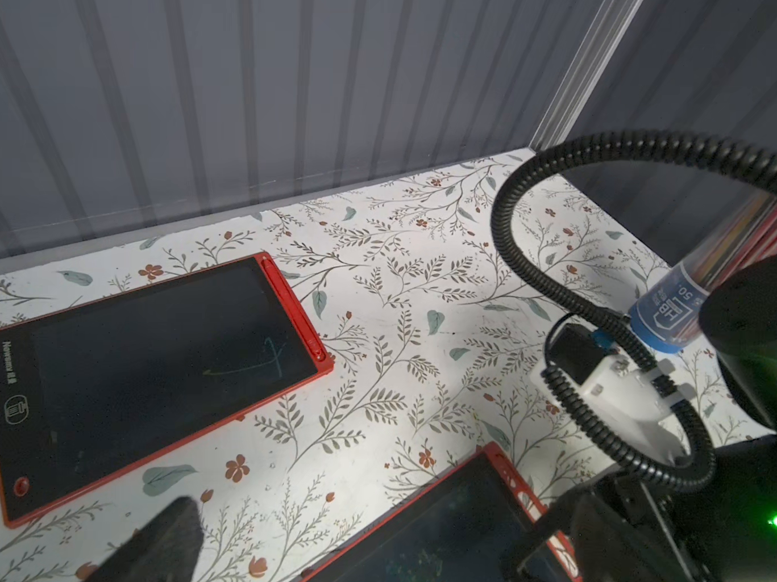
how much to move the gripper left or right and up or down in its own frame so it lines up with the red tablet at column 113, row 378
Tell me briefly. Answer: Move 0.204 m left and 0.093 m down.
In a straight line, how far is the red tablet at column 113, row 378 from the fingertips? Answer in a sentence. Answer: Measured from the fingertips, the red tablet at column 113, row 378 is 0.281 m away.
